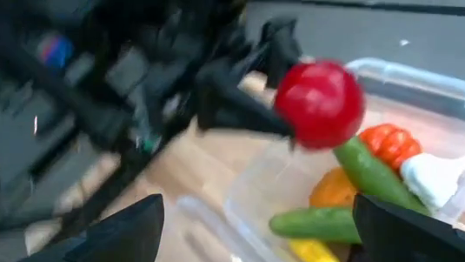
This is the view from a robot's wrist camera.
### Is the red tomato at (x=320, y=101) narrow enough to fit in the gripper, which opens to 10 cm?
Yes.

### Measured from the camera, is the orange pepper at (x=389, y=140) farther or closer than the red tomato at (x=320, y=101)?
Farther.

